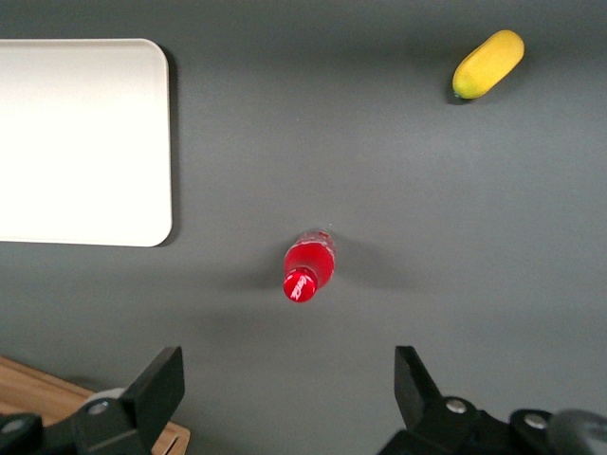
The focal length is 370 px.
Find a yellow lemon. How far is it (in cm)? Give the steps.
Location: (494, 59)
Edges: (474, 51), (500, 80)
Size in the image = √((500 - 474)² + (80 - 51)²) = 39 px
Actual size ≈ 4.3 cm
Distance from the camera = focal length × actual size / size in the image = 370 × 4.3 / 39 = 40.8 cm
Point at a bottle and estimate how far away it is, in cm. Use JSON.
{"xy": [310, 256], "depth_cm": 34.3}
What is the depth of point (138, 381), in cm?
11.1
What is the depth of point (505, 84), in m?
0.438
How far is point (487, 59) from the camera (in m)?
0.392
